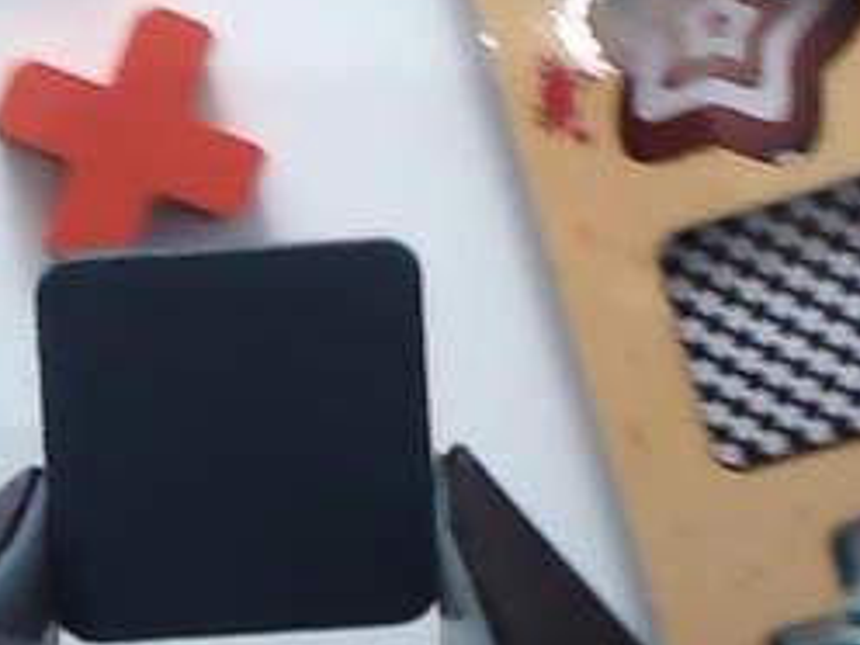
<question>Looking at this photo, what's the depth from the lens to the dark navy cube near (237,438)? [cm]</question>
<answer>11.4</answer>
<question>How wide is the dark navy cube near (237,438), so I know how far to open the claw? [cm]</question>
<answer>2.8</answer>
